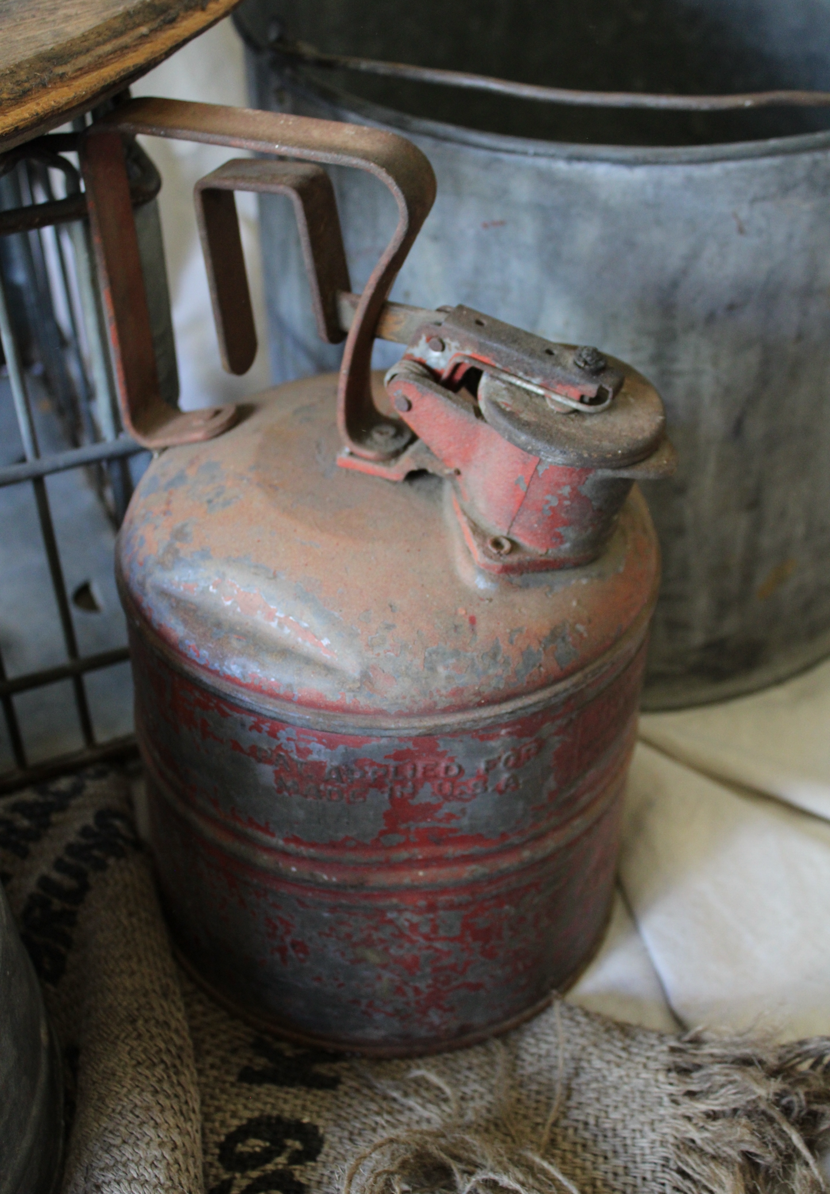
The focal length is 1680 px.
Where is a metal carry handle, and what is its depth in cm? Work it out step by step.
Location: (228, 250)
Edge pixels: (117, 368), (382, 131)
Size in pixels = √((382 - 117)² + (368 - 131)²) = 356 px
Actual size ≈ 11.2 cm
Depth = focal length × actual size / size in pixels = 1680 × 11.2 / 356 = 52.9 cm
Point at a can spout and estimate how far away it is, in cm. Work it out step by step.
Location: (524, 439)
Edge pixels: (400, 362), (625, 498)
Size in pixels = √((625 - 400)² + (498 - 362)²) = 263 px
Actual size ≈ 8.0 cm
Depth = focal length × actual size / size in pixels = 1680 × 8.0 / 263 = 51.1 cm
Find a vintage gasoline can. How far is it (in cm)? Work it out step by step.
Location: (378, 623)
Edge pixels: (313, 122), (435, 1046)
Size in pixels = √((435 - 313)² + (1046 - 122)²) = 932 px
Actual size ≈ 29.8 cm
Depth = focal length × actual size / size in pixels = 1680 × 29.8 / 932 = 53.7 cm
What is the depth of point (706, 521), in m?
0.709
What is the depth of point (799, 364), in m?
0.672
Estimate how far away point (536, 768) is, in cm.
53.8
